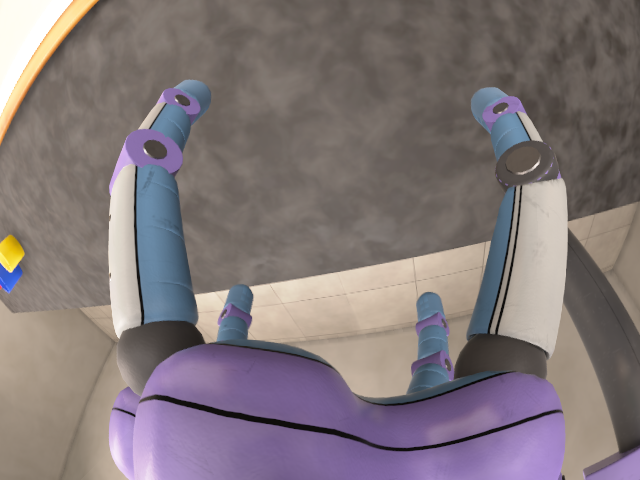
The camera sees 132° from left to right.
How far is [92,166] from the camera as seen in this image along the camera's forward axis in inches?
13.01

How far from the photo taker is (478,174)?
30.5cm

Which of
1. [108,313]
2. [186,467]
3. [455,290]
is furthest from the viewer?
[108,313]

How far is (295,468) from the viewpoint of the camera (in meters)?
0.022

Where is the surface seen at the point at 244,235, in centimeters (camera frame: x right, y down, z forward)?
(-11.1, -0.7, 39.7)

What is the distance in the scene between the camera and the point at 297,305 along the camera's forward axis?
1.656m

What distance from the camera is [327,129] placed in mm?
291

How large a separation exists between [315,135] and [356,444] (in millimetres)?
305

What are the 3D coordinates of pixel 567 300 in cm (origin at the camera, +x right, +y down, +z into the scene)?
(66.0, 16.1, 51.9)

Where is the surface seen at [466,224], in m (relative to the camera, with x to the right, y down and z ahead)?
(0.207, -0.022, 0.354)

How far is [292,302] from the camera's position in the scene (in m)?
1.641

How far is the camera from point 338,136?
11.64 inches

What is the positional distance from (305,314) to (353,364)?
1.492 feet

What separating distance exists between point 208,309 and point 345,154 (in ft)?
5.838

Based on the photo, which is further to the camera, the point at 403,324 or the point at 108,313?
the point at 108,313

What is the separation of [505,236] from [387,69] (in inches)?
9.99

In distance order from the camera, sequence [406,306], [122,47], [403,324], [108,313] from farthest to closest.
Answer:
[108,313] > [403,324] > [406,306] > [122,47]

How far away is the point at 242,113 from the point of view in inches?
11.17

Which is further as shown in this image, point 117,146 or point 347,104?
point 117,146

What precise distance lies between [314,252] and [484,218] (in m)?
0.254

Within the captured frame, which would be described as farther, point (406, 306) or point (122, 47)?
point (406, 306)

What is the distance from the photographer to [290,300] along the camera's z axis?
5.347 ft

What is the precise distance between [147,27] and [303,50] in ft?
0.635
